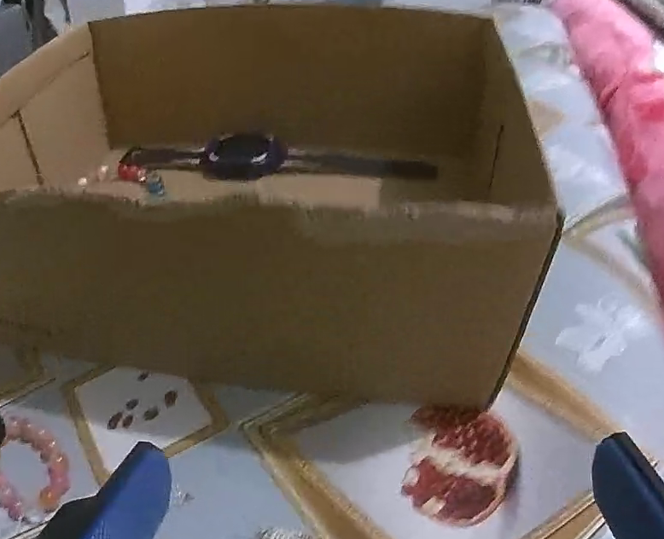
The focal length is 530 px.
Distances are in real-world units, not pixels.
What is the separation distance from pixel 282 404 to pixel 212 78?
9.76 inches

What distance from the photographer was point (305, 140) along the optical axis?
15.20 inches

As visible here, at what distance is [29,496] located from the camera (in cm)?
19.8

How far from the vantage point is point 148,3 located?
1.86 m

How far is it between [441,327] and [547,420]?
0.264 feet

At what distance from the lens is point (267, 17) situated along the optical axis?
328 millimetres

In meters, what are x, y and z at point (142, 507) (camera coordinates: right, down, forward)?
(-0.039, 0.047, 0.093)

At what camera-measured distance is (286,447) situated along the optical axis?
0.22m

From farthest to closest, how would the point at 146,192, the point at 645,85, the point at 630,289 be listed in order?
the point at 645,85, the point at 146,192, the point at 630,289

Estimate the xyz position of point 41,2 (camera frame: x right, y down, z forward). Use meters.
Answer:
(-1.186, -1.081, 1.674)

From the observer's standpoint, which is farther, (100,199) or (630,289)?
(630,289)

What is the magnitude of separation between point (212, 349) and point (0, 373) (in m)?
0.14

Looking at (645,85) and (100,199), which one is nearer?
(100,199)

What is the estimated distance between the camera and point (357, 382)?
227 mm

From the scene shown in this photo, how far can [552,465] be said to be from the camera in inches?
8.05

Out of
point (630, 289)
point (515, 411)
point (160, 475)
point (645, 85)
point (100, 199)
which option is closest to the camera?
point (160, 475)

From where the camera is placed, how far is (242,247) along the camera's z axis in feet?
0.58

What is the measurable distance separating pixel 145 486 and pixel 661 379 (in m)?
0.25

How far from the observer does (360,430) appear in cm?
22.7

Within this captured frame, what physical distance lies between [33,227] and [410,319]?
153mm

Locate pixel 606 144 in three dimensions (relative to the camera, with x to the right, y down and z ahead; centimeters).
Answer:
(22.3, -10.7, 38.2)

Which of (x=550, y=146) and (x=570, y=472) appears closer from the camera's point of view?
(x=570, y=472)

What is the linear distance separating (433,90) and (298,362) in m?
0.22
